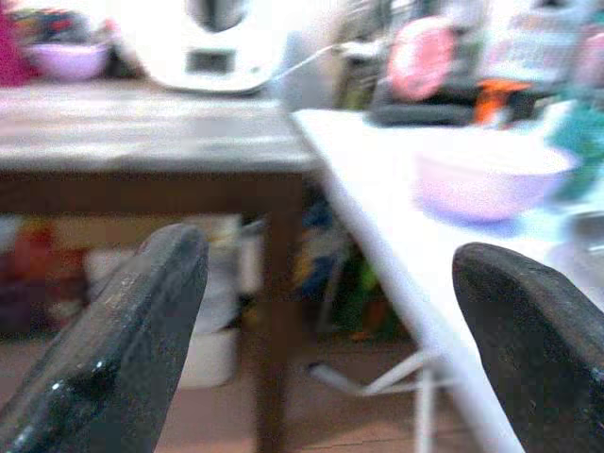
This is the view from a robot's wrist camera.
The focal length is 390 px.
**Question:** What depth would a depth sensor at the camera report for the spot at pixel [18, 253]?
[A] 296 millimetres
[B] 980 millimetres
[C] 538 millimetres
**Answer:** B

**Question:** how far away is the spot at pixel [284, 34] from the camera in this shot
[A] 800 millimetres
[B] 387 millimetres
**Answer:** A

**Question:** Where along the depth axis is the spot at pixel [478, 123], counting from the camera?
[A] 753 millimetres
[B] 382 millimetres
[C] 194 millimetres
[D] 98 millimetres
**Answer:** A

